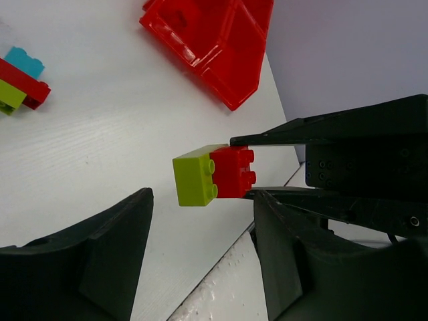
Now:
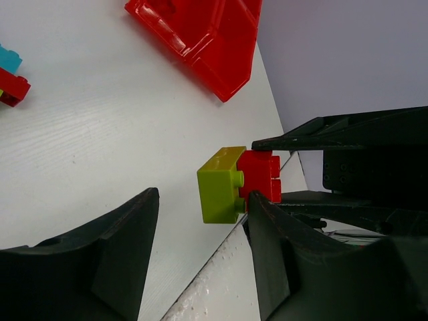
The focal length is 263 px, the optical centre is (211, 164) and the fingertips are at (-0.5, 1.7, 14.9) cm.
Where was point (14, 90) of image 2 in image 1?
[36, 94]
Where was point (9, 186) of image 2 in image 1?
[26, 182]
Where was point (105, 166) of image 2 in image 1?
[115, 168]
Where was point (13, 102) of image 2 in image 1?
[34, 105]
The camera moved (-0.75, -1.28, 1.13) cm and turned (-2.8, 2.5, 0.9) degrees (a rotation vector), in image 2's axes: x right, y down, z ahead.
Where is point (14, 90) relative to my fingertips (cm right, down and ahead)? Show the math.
In image 1: (36, 94)
Lens distortion: small
With the camera's turn undone = (36, 94) rotated by (2.8, -2.5, -0.9) degrees = (15, 81)
Parallax in y = 81 − 90 = -9 px, too small to triangulate
Depth ≈ 24.4 cm
Right of the camera ≈ -18.6 cm
Down from the camera ≈ -7.0 cm
Offset = (right, down, depth) − fingertips = (-18.6, -7.0, 24.4) − (-0.5, 1.7, 14.9) = (-18.1, -8.7, 9.5) cm
Would the fingertips close on that exact spot? no
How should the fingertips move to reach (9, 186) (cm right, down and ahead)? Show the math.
In image 1: (26, 182)
Lens distortion: small
With the camera's turn undone = (26, 182) rotated by (2.8, -2.5, -0.9) degrees = (9, 173)
Parallax in y = 173 − 186 = -13 px
Pixels from centre = 173 − 164 = 9 px
Depth = (focal length × move down − pixels from centre × move ahead) ÷ parallax = (263 × (-1.28) − 9 × 1.13) ÷ (-13) = (-336.64 − 10.17) ÷ (-13) = -346.81 ÷ (-13) = 26.7 cm
Right of the camera ≈ -20.8 cm
Down from the camera ≈ 2.3 cm
Offset = (right, down, depth) − fingertips = (-20.8, 2.3, 26.7) − (-0.5, 1.7, 14.9) = (-20.3, 0.6, 11.8) cm
Would the fingertips close on that exact spot? no
